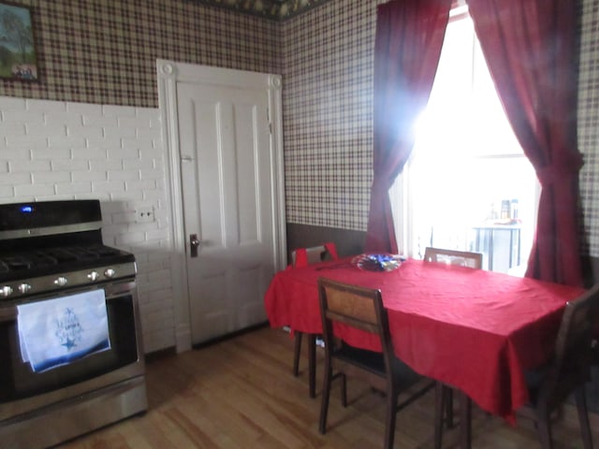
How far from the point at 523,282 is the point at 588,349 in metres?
0.41

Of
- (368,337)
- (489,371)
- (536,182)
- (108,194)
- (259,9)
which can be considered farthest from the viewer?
(259,9)

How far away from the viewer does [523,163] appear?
8.70 feet

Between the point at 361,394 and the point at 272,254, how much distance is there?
161cm

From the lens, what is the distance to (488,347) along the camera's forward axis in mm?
1563

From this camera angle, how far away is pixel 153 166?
123 inches

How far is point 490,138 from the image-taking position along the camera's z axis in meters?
2.71

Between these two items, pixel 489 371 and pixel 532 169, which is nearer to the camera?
pixel 489 371

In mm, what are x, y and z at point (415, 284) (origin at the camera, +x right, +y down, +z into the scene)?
(596, 311, 2219)

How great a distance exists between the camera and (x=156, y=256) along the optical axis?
10.4 ft

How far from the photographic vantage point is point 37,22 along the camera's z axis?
2594mm

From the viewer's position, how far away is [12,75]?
2.52 meters

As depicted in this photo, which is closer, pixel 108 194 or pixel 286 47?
pixel 108 194

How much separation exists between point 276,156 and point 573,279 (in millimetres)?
2469

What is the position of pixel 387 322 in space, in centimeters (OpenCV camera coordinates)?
(38, 43, 187)

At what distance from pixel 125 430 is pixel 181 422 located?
0.97 feet

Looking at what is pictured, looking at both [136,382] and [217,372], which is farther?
[217,372]

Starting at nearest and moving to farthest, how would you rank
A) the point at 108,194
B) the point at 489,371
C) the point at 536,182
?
the point at 489,371
the point at 536,182
the point at 108,194

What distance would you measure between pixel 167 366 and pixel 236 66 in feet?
7.87

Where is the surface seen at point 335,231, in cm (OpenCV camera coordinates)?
(29, 6, 351)

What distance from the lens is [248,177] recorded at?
145 inches

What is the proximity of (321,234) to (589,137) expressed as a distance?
6.65ft

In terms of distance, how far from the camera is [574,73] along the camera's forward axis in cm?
216
